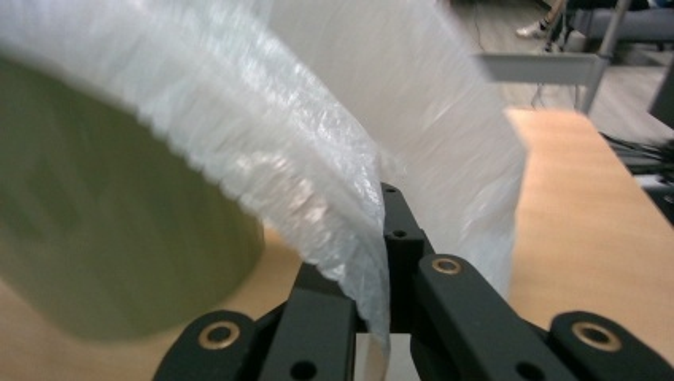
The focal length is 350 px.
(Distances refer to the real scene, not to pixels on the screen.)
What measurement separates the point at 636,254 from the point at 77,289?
36.7 centimetres

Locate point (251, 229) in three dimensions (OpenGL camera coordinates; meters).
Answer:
(-0.061, -0.029, -0.249)

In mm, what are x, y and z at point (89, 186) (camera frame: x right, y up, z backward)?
(-110, 1, -153)

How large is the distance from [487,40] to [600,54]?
6.336 feet

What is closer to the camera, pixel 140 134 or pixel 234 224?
pixel 140 134

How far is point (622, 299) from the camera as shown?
0.222 m

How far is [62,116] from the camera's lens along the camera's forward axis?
0.439ft

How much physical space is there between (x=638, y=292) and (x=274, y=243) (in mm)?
257

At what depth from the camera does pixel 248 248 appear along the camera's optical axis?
248mm

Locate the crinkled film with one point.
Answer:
[318,191]

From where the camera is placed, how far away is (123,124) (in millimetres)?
145

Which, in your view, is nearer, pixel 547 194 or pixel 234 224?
pixel 234 224

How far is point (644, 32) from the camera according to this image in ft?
8.062

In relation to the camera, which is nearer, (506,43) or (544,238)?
(544,238)

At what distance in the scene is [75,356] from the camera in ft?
0.682

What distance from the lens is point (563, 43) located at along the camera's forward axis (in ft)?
9.289

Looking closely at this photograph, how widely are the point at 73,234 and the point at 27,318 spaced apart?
0.421 ft

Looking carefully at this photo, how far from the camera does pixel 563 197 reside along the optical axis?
1.031 feet
